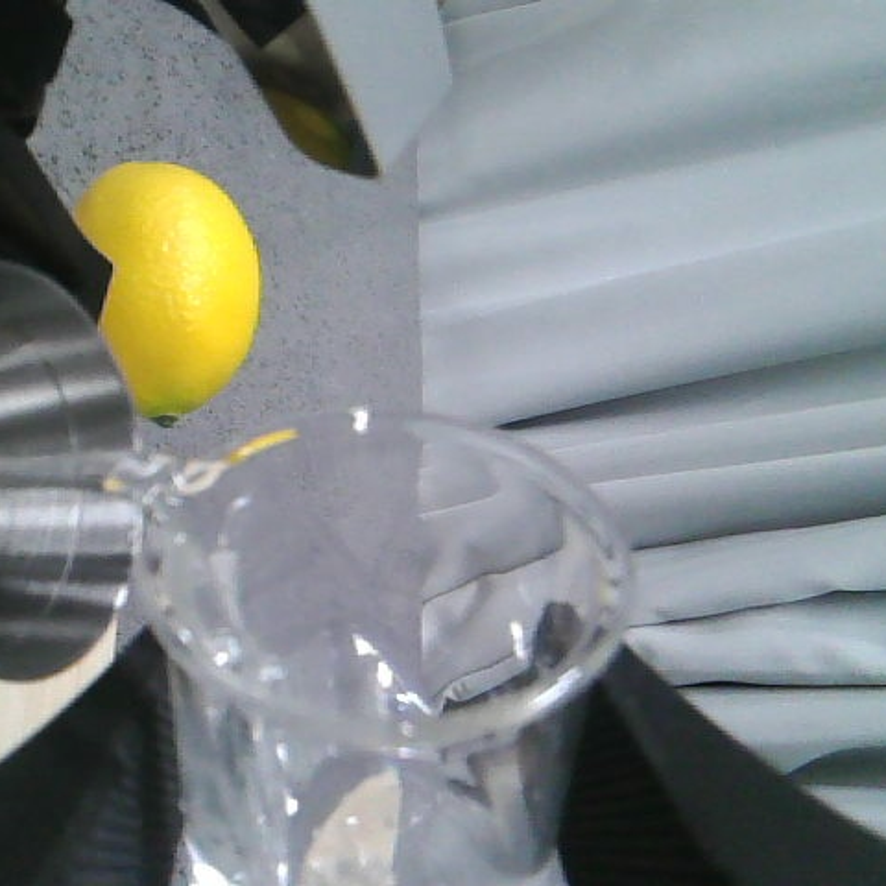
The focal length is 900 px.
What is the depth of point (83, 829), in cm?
6.9
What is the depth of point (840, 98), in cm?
64.7
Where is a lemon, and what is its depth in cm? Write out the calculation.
Pixel: (179, 318)
Edge pixels: (150, 163), (203, 401)
Size in pixels = √((203 − 150)² + (401 − 163)²) = 244 px
True size ≈ 7.9 cm
Distance from the camera = focal length × true size / size in pixels = 900 × 7.9 / 244 = 29.1 cm
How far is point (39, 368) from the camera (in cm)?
11.9
